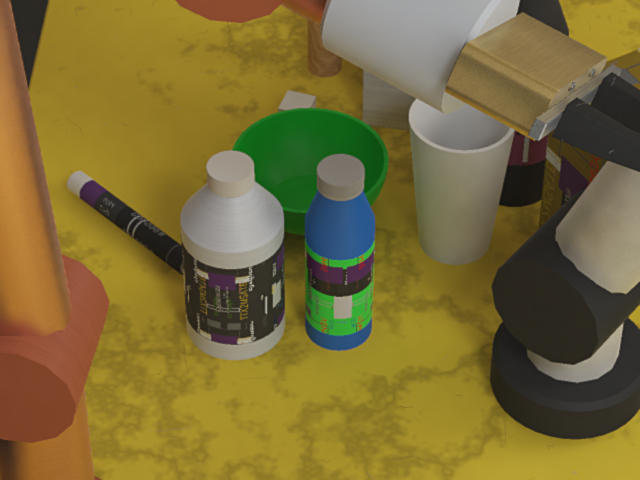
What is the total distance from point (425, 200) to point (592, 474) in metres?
0.226

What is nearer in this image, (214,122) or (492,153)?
(492,153)

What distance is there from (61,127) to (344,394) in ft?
1.115

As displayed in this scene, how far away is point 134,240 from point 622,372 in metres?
0.363

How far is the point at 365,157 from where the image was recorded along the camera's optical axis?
1.500 meters

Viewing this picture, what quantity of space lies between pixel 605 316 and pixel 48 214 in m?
0.376

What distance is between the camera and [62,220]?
58.63 inches

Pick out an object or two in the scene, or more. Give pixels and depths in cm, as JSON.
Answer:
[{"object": "cup", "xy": [457, 179], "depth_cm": 139.1}]

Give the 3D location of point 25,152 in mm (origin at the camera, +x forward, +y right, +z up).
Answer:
(1023, -145, 43)

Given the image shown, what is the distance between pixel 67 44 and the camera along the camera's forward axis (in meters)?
1.634

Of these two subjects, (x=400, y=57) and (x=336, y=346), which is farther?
(x=336, y=346)

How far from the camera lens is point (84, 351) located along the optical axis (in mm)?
1120

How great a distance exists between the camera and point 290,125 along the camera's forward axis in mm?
1510

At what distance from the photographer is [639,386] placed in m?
1.334

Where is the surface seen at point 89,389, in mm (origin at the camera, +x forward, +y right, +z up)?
(1373, -152, -98)

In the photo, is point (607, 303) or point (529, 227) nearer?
point (607, 303)

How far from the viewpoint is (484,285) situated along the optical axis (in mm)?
1444

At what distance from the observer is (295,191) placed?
150.6 centimetres
